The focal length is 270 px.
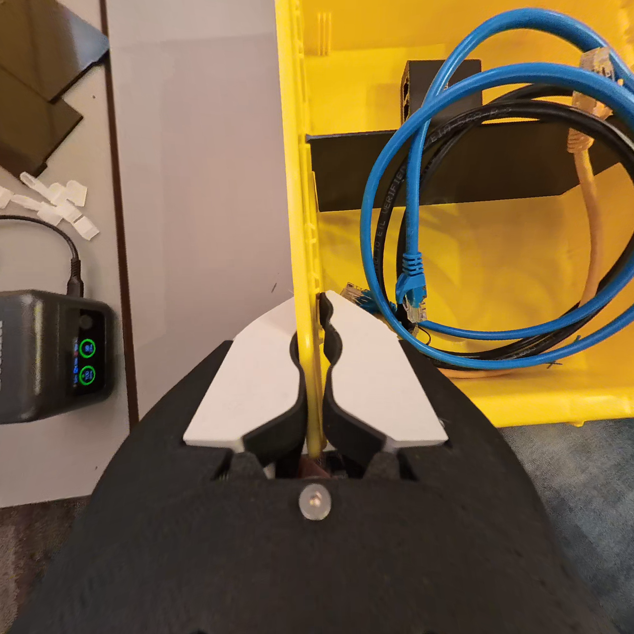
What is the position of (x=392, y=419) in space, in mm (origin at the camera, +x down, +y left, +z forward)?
(26, -19, 68)

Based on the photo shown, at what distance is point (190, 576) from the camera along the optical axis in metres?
0.041

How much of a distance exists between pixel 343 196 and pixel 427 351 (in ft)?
0.359

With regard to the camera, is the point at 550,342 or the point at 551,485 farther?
the point at 551,485

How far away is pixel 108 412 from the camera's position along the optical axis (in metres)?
0.199

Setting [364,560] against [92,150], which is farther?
[92,150]

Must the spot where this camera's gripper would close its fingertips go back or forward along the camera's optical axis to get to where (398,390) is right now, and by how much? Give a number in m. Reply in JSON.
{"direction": "back", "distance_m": 0.067}

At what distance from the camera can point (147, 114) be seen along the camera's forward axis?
211 millimetres

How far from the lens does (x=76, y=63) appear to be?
0.221 m

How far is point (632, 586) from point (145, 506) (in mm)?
309

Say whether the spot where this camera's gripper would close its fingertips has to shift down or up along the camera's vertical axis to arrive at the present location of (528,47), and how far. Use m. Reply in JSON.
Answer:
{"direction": "up", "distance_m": 0.185}

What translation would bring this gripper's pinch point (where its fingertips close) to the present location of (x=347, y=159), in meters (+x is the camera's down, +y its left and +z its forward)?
(-0.073, -0.016, -0.002)

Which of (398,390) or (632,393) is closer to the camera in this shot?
(398,390)

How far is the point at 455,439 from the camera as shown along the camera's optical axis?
0.207 feet

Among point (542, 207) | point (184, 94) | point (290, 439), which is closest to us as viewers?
point (290, 439)

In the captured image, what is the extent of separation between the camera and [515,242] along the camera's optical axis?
18.6cm

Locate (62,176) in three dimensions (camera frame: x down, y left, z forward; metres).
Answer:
(-0.114, 0.206, 0.215)

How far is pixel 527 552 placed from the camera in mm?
46

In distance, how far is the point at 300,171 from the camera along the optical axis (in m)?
0.110

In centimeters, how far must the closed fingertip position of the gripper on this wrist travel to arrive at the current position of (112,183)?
20.7

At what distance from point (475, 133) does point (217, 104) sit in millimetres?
196

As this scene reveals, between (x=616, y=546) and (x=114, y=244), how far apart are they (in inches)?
16.89

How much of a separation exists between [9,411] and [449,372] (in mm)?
252

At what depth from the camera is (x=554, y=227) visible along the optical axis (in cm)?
18.2

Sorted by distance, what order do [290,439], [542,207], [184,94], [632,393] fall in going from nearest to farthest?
[290,439]
[632,393]
[542,207]
[184,94]

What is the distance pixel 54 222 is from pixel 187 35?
0.609 feet

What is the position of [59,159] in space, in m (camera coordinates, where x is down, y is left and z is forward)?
(-0.128, 0.209, 0.216)
